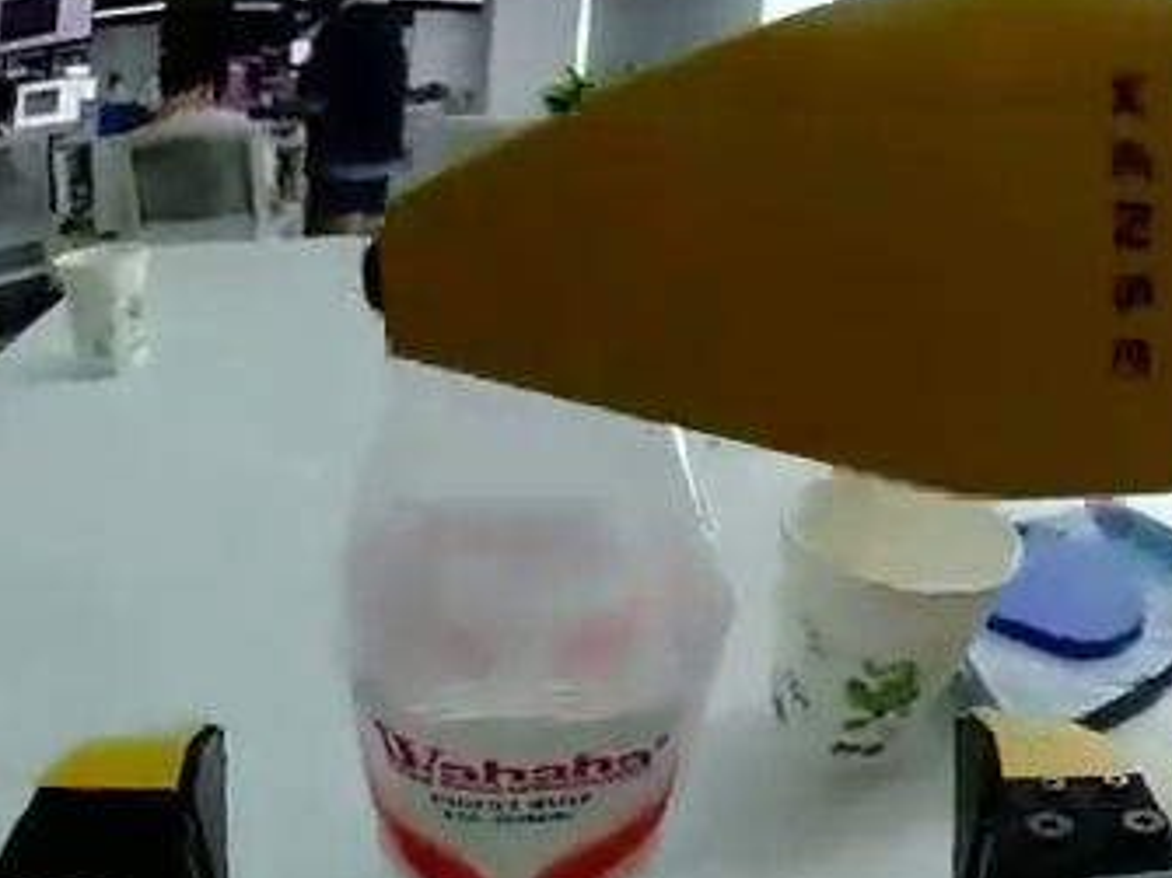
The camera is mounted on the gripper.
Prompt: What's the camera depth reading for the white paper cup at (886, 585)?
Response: about 17.2cm

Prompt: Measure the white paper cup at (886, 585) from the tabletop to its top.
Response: about 7.6cm

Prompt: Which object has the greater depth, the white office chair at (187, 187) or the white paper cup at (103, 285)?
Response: the white office chair

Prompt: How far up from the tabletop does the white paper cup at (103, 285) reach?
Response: about 8.1cm

